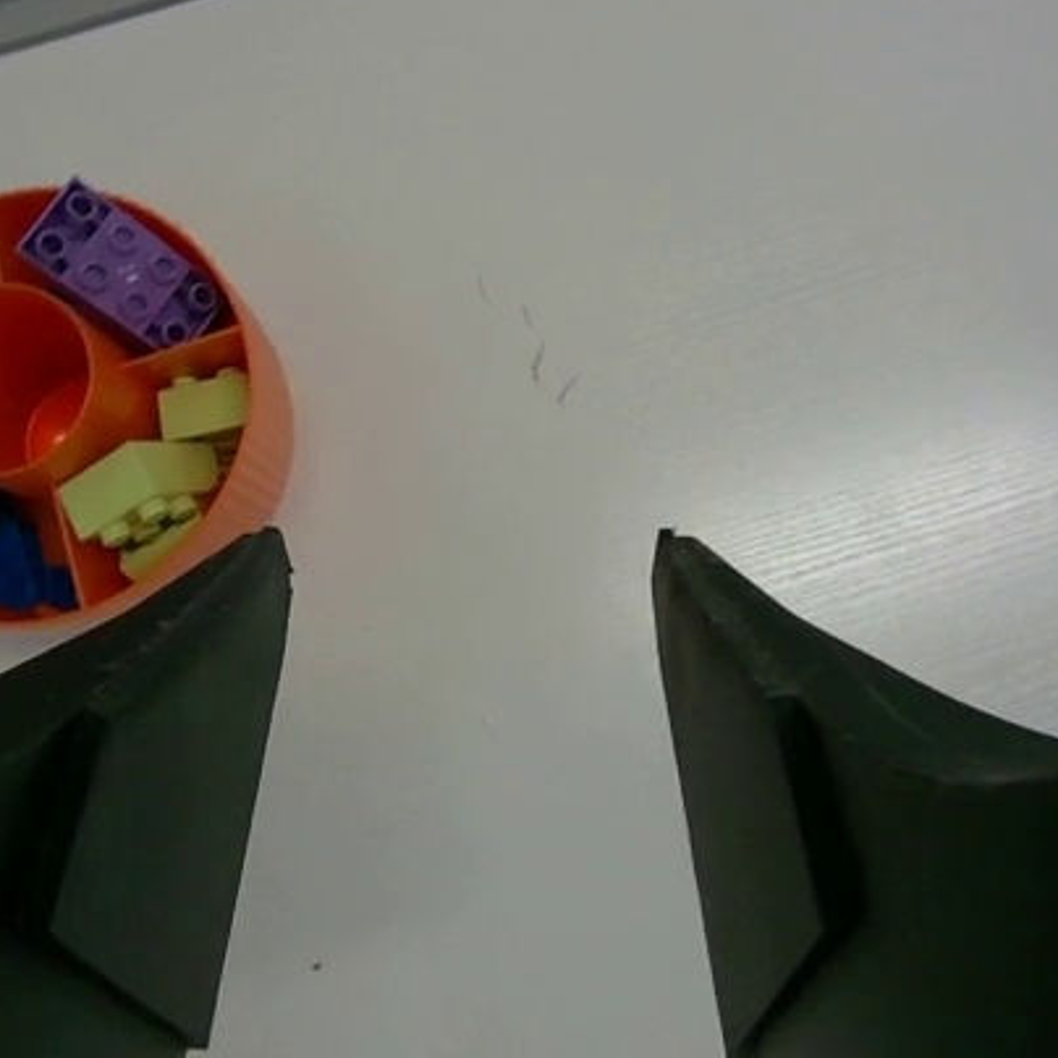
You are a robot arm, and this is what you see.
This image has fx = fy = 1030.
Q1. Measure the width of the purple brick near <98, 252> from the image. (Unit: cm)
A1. I'd estimate 3.3 centimeters.

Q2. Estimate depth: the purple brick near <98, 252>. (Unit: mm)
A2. That's 340 millimeters.

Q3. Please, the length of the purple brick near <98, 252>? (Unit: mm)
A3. Best guess, 62 millimeters.

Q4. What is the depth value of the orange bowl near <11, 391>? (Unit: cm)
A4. Around 36.9 centimeters.

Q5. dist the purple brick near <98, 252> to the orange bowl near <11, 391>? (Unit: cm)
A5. ~6.9 centimeters

